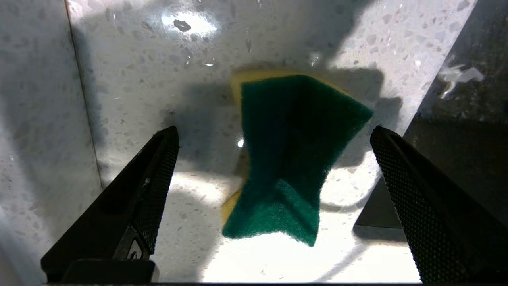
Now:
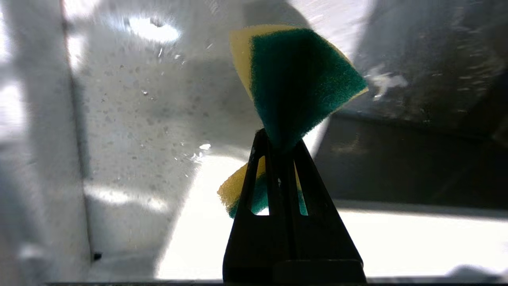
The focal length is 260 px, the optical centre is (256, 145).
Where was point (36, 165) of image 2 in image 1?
[43, 209]
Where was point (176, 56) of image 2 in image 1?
[206, 66]
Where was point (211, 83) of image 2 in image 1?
hidden
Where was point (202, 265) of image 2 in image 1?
out of view
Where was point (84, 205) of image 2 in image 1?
hidden
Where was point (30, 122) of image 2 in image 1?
[30, 161]
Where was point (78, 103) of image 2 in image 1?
[95, 125]
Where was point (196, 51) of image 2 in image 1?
[231, 58]
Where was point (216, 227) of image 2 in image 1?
[255, 256]
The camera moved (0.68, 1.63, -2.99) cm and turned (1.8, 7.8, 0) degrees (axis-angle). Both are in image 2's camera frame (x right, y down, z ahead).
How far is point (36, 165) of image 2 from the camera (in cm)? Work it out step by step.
Match in image 1: (43, 209)
Lens distortion: small
With the camera's turn undone = (43, 209) rotated by (-1.8, -7.8, 0) degrees = (-27, 227)
Disparity in x = -27 - 36 = -63 px
Pixels from centre = -27 - 256 = -283 px
Depth = (focal length * move right - pixels from centre * move ahead) / disparity = (260 * 0.68 - (-283) * (-2.99)) / (-63) = (176.8 - 846.17) / (-63) = -669.37 / (-63) = 10.6 cm
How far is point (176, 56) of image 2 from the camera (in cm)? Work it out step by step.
Match in image 1: (206, 66)
Lens distortion: small
With the camera's turn undone = (206, 66) rotated by (-1.8, -7.8, 0) degrees = (169, 72)
Disparity in y = 72 - 56 = 16 px
Pixels from centre = 72 - 145 = -73 px
Depth = (focal length * move down - pixels from centre * move ahead) / disparity = (260 * 1.63 - (-73) * (-2.99)) / 16 = (423.8 - 218.27) / 16 = 205.53 / 16 = 12.8 cm
